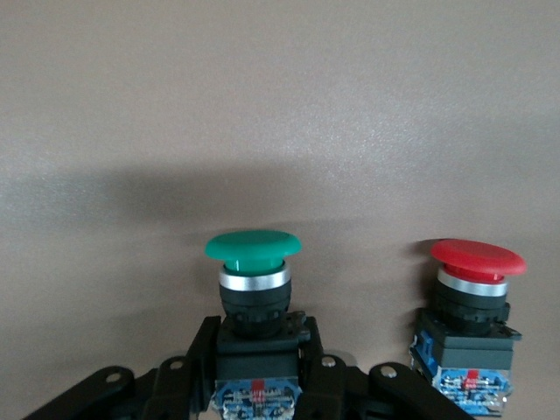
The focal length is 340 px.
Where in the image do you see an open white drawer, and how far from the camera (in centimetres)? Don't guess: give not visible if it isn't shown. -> not visible
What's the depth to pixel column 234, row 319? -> 13.2 centimeters.
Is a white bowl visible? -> No.
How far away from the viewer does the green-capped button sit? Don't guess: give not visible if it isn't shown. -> 12.9 centimeters.
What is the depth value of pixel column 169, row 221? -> 16.6 centimeters.
